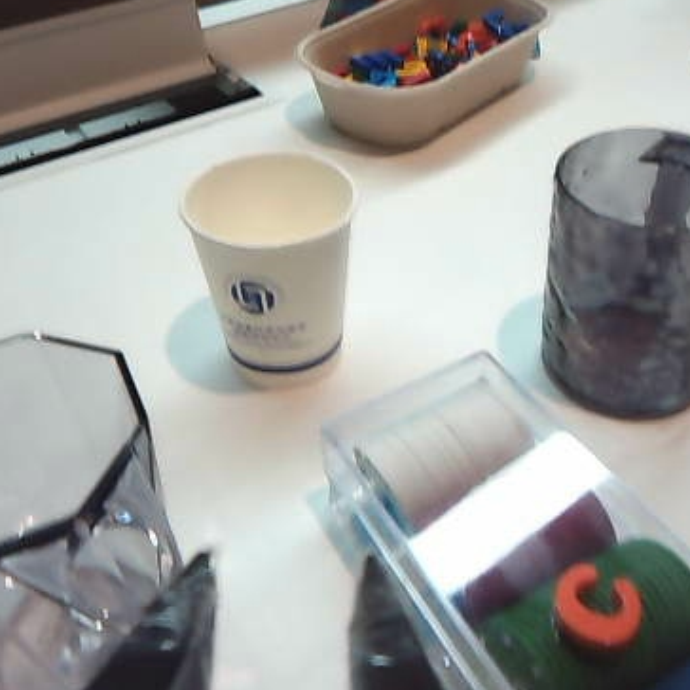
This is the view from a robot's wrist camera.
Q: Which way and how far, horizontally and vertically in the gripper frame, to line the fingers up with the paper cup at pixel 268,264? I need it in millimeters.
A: 31 left and 87 down
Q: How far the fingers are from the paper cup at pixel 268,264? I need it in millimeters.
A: 237
